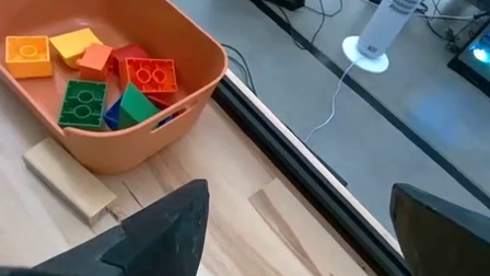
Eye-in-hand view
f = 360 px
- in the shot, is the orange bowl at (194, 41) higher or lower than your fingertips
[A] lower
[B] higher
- [B] higher
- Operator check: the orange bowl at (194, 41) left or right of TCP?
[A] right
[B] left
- [B] left
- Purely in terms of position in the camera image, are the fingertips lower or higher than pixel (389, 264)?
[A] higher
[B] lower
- [A] higher
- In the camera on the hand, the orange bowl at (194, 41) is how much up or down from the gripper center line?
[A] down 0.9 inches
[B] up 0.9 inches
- [B] up 0.9 inches
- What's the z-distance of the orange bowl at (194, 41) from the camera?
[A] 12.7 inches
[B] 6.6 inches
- [A] 12.7 inches
